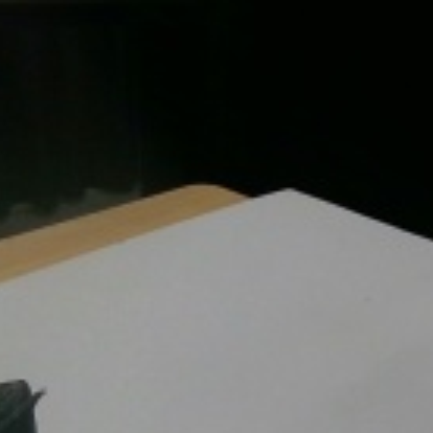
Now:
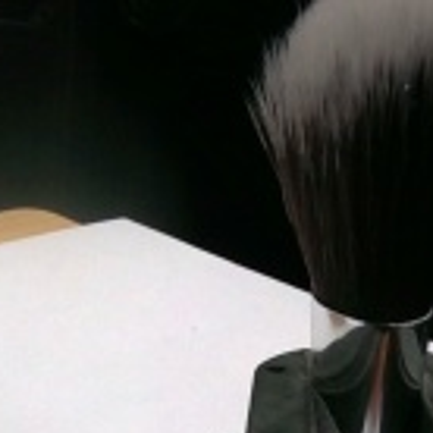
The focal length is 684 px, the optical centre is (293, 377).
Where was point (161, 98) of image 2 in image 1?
[313, 60]
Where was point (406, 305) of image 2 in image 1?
moved
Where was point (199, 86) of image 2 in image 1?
[351, 43]
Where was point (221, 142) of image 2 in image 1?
[374, 100]
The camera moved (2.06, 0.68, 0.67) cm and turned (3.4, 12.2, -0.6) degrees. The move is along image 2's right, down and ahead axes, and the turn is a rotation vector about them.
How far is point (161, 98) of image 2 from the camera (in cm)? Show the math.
In image 1: (313, 60)
Lens distortion: small
Without the rotation = (313, 60) rotated by (-3.4, -12.2, 0.6) degrees = (170, 103)
Parallax in x = 170 - 161 = 9 px, too small to triangulate
Depth: about 138.8 cm
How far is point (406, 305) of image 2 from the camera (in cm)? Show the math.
In image 1: it moved, so can't triangulate
Depth: about 8.4 cm
